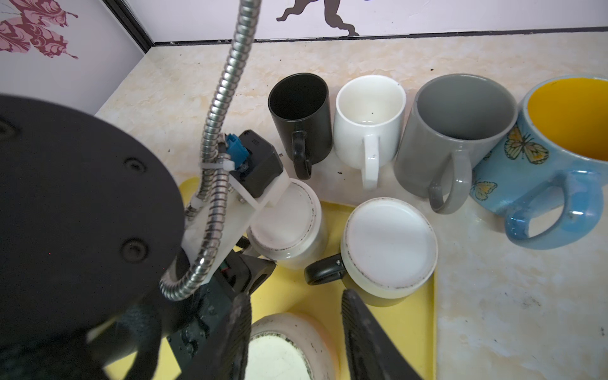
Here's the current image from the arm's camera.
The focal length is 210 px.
1. If the black mug near (299, 108) tows the grey mug near (461, 111) behind it, which way is the pair heading in the image, right or left?
(A) left (B) right
A
2. Which way would a fan aimed from the black mug near (299, 108) at the grey mug near (461, 111) push the air, left or right as seen by the camera?
(A) right (B) left
A
3. With y growing downward, would a filter keeping objects whose y is smaller than the y of the black mug near (299, 108) keep the dark mug near (389, 243)?
(A) no (B) yes
A
4. Of the gripper's left or right sides in the wrist camera view, which one lacks the dark mug near (389, 243)?
(A) right (B) left
B
5. If a depth image from this camera shows near things brighter, would the dark mug near (389, 243) appear darker than the black mug near (299, 108)?
(A) no (B) yes
A
